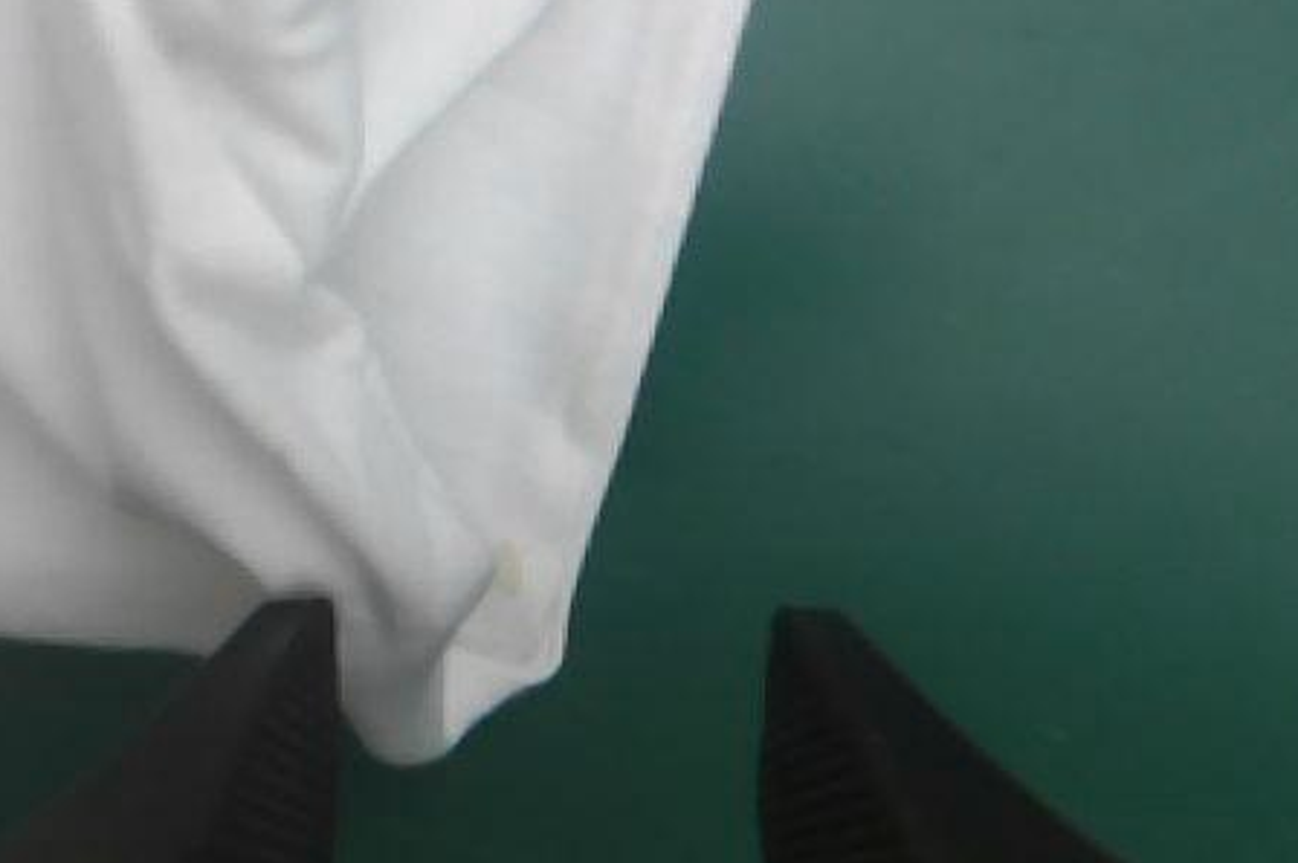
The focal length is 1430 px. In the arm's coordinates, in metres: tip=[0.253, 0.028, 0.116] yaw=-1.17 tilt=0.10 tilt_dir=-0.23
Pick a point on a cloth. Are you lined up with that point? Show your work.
Cloth: pixel (163, 117)
Going straight down, the gripper lands at: (534, 571)
Offset right in the picture: about -0.033 m
Offset up in the picture: about 0.048 m
Picture right, in the arm's axes = (cos(yaw), sin(yaw)) = (cos(-1.17), sin(-1.17)) = (0.390, -0.921)
Picture up, in the arm's axes = (-sin(yaw), cos(yaw)) = (0.921, 0.390)
Move = offset right * picture right + offset up * picture up = -0.033 * (0.390, -0.921) + 0.048 * (0.921, 0.390) = (0.031, 0.049) m
Goal = tip + move = (0.253, 0.028) + (0.031, 0.049) = (0.284, 0.077) m
Distance to move = sqrt(0.031^2 + 0.049^2) = 0.058 m
Lined up (within 0.02 m)? 0.058 >= 0.02, so no
